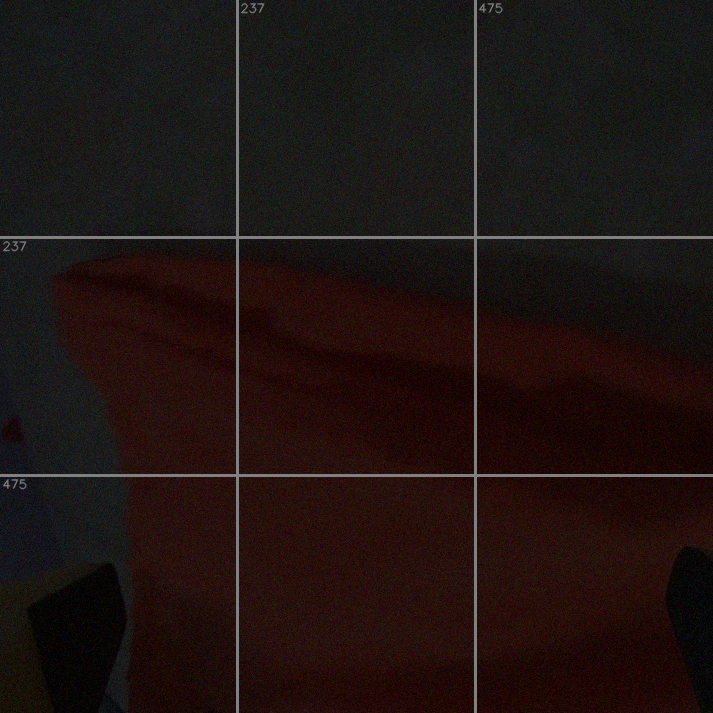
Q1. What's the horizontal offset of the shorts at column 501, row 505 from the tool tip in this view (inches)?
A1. Right: 1.1 inches

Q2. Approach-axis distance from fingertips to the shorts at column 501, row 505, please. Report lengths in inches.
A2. About 2.0 inches

